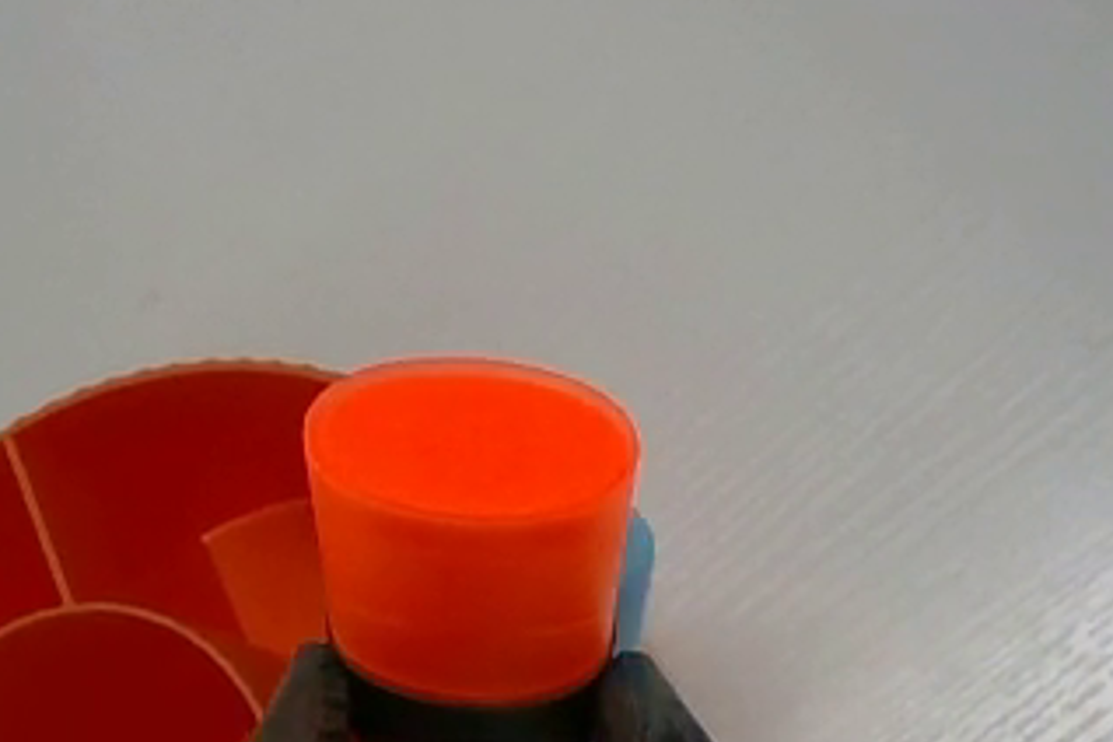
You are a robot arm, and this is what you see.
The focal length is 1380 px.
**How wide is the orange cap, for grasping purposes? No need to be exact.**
3 centimetres

